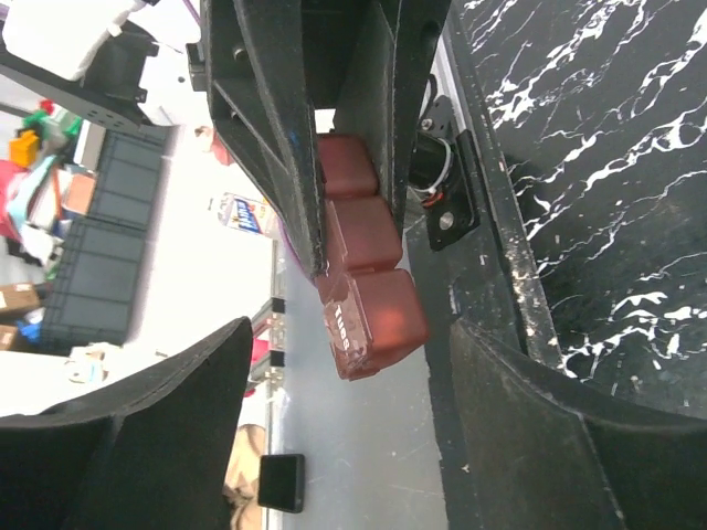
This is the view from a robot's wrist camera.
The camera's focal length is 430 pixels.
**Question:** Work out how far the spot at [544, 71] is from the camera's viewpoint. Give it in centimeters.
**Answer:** 41.4 centimeters.

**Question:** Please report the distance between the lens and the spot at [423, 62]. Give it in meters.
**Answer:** 0.142 meters.

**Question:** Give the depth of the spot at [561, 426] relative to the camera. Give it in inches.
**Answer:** 2.6 inches.

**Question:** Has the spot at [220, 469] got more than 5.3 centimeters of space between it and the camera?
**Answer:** Yes.

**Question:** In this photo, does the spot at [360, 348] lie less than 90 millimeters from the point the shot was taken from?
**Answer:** No.

